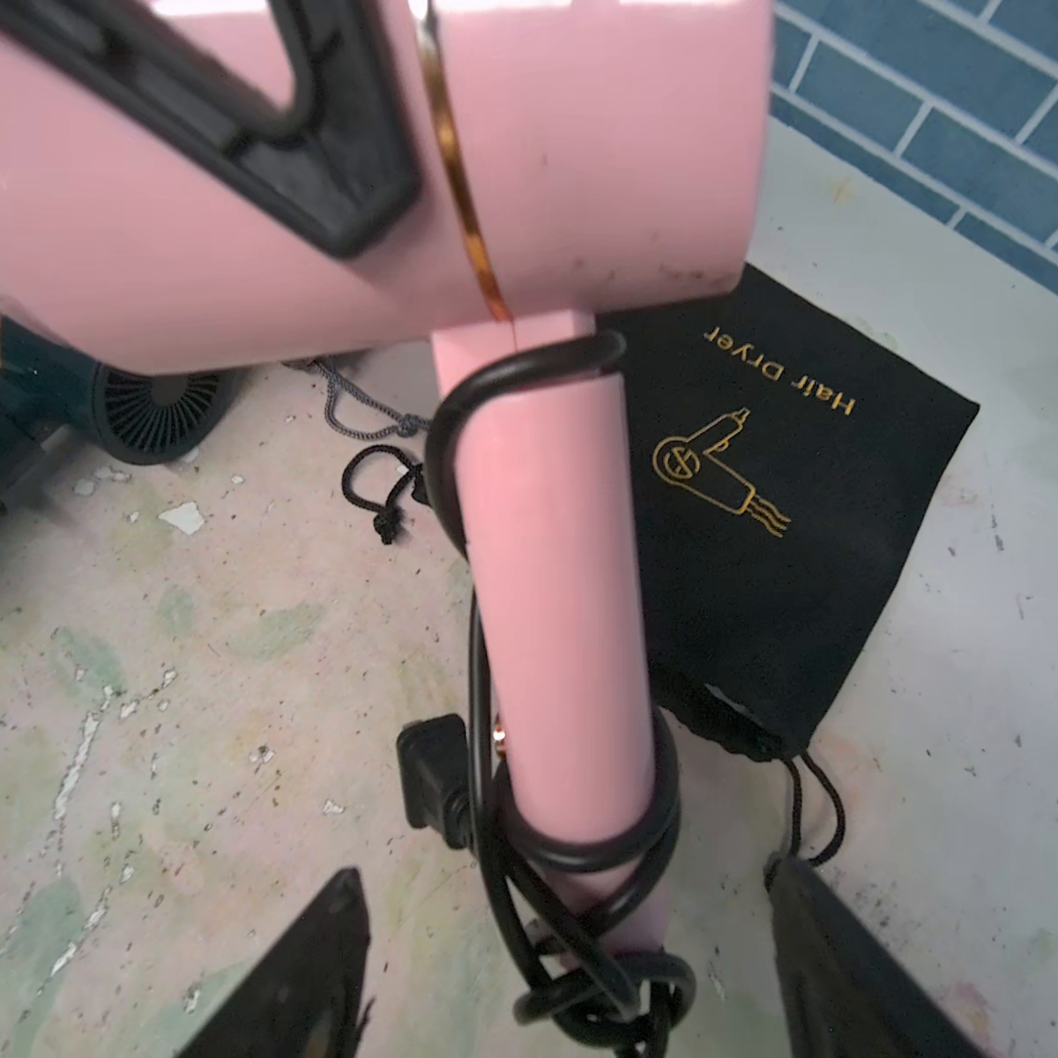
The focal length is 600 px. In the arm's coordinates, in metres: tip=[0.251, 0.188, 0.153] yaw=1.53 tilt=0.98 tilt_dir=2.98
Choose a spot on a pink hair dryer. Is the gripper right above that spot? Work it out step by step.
Pink hair dryer: at (198, 182)
Where the gripper would land: (529, 890)
Error right in the picture ≈ -0.058 m
Error up in the picture ≈ 0.077 m
Picture right, in the arm's axes = (cos(yaw), sin(yaw)) = (cos(1.53), sin(1.53)) = (0.041, 0.999)
Picture up, in the arm's axes = (-sin(yaw), cos(yaw)) = (-0.999, 0.041)
Move = error right × picture right + error up × picture up = -0.058 × (0.041, 0.999) + 0.077 × (-0.999, 0.041) = (-0.079, -0.055) m
Target = tip + move = (0.251, 0.188) + (-0.079, -0.055) = (0.172, 0.133) m
Distance to move = √((-0.079)² + (-0.055)²) = 0.096 m
Lined up (within 0.02 m)? 0.096 ≥ 0.02, so no
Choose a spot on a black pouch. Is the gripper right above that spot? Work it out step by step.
Black pouch: at (798, 435)
Where the gripper would land: (529, 890)
Error right in the picture ≈ 0.153 m
Error up in the picture ≈ 0.203 m
Picture right, in the arm's axes = (cos(yaw), sin(yaw)) = (cos(1.53), sin(1.53)) = (0.041, 0.999)
Picture up, in the arm's axes = (-sin(yaw), cos(yaw)) = (-0.999, 0.041)
Move = error right × picture right + error up × picture up = 0.153 × (0.041, 0.999) + 0.203 × (-0.999, 0.041) = (-0.197, 0.161) m
Target = tip + move = (0.251, 0.188) + (-0.197, 0.161) = (0.054, 0.349) m
Distance to move = √((-0.197)² + 0.161²) = 0.254 m
Lined up (within 0.02 m)? 0.254 ≥ 0.02, so no
